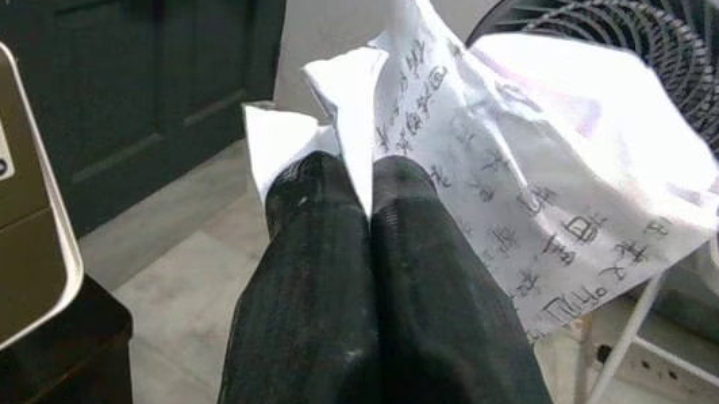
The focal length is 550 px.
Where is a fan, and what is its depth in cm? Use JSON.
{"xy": [657, 11], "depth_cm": 45.3}
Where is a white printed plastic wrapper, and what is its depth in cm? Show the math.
Position in the image: (564, 162)
Edges: (387, 26), (665, 268)
Apparent size = sqrt((665 - 387)^2 + (268 - 26)^2) = 369 px
Actual size: about 6.9 cm
Distance = focal length * actual size / apparent size = 550 * 6.9 / 369 = 10.3 cm
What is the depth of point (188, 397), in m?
0.90
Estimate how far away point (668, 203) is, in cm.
9.3
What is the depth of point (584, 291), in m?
0.10
